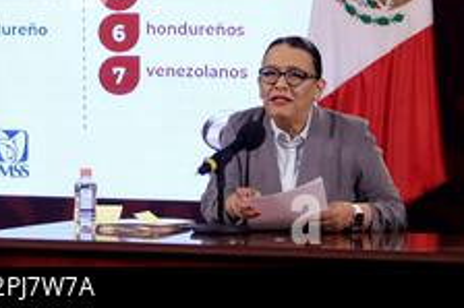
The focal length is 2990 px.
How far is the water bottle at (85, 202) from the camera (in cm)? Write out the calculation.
Edge pixels: (85, 166), (85, 238)
True span across the line of sight ≈ 18.5 cm
Apparent span = 238 − 166 = 72 px
Depth = focal length × true span ÷ apparent span = 2990 × 18.5 ÷ 72 = 768.3 cm
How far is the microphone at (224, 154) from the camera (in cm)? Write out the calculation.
Edge pixels: (198, 174), (263, 115)
True span across the line of sight ≈ 22.1 cm
Apparent span = √((263 − 198)² + (174 − 115)²) = 88 px
Depth = focal length × true span ÷ apparent span = 2990 × 22.1 ÷ 88 = 750.9 cm
